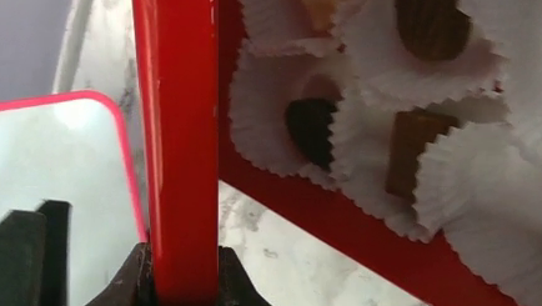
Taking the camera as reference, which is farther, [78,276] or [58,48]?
[58,48]

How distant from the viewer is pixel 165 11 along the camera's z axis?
81 mm

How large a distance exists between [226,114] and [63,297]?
0.120 m

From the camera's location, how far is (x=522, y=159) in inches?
8.19

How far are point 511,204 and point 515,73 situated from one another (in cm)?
5.3

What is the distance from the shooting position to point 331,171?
0.822 ft

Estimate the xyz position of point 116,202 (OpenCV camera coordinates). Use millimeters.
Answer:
(-116, 37, 395)

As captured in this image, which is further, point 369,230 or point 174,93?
point 369,230

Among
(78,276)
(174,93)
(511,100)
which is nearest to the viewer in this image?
(174,93)

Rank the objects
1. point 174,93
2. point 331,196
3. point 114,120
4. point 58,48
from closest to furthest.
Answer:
point 174,93 → point 331,196 → point 114,120 → point 58,48

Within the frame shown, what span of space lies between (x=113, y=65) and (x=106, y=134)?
3.04 inches

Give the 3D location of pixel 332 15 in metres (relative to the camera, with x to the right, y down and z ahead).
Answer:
(0.024, -0.055, 0.228)

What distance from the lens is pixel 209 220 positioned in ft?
0.314

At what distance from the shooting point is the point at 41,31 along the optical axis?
1.559 ft

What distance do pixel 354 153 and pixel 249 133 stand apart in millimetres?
58

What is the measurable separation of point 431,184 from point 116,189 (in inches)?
9.86

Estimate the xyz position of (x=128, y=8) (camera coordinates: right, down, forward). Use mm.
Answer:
(-104, -105, 391)

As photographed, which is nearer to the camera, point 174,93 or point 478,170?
point 174,93

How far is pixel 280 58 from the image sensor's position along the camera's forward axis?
0.863 ft

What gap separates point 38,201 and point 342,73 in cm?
26.3

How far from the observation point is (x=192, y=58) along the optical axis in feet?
0.279

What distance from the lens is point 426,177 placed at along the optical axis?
21.3cm

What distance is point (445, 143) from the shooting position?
8.15 inches
